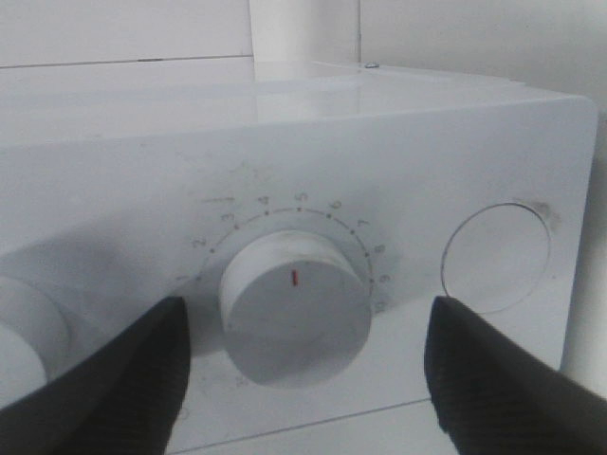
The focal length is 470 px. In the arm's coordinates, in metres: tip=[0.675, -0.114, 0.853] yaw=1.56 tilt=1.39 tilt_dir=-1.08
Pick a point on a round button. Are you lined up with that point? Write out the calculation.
Round button: pixel (498, 255)
Where the gripper would land if it went straight down: (310, 331)
Gap right in the picture ≈ -0.014 m (measured in the arm's xy plane; from this camera angle, the point appears right of the landing spot)
Gap up in the picture ≈ -0.001 m
Picture right, in the arm's axes = (cos(yaw), sin(yaw)) = (cos(1.56), sin(1.56)) = (0.011, 1.000)
Picture up, in the arm's axes = (-sin(yaw), cos(yaw)) = (-1.000, 0.011)
Move = gap right · picture right + gap up · picture up = -0.014 · (0.011, 1.000) + (-0.001) · (-1.000, 0.011) = (0.001, -0.014) m
Goal = tip + move = (0.675, -0.114) + (0.001, -0.014) = (0.676, -0.128) m
Distance to move = √(0.001² + (-0.014)²) = 0.014 m
Lined up (within 0.02 m)? 0.014 < 0.02, so yes
